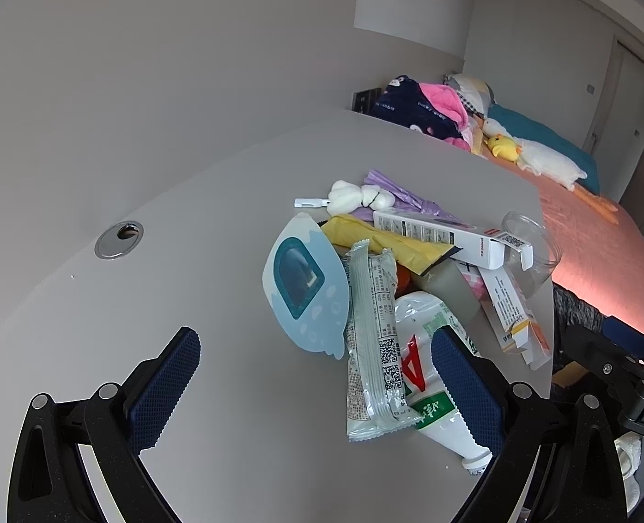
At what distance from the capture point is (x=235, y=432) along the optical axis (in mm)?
159

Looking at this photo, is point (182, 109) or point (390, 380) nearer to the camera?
point (390, 380)

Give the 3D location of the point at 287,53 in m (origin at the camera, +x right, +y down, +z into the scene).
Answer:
(-0.058, -0.355, 0.393)

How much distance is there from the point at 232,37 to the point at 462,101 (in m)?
1.842

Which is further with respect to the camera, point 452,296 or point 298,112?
point 298,112

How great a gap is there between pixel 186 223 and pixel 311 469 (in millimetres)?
272

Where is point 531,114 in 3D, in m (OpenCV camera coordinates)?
(2.156, -1.491, 2.054)

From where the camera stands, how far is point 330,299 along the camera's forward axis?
18.0cm

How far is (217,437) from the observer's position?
15.4cm

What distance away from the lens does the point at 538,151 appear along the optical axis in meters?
1.260

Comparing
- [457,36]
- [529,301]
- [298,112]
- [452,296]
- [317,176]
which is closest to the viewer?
[452,296]

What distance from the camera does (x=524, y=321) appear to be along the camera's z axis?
0.173m

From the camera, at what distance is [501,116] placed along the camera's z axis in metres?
1.519

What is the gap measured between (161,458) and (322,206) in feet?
0.965

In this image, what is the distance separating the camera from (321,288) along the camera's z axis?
0.603 ft

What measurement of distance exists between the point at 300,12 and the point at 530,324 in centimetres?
54.6

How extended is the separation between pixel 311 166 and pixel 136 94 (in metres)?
0.263

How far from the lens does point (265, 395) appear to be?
7.10 inches

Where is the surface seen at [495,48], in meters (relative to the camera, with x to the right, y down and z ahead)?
(1.728, -2.082, 1.821)

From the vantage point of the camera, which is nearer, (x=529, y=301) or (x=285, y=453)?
(x=285, y=453)

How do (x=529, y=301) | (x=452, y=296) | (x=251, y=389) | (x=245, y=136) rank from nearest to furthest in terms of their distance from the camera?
1. (x=251, y=389)
2. (x=452, y=296)
3. (x=529, y=301)
4. (x=245, y=136)

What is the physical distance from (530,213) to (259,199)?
1.426 feet

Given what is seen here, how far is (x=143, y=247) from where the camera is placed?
0.864 ft
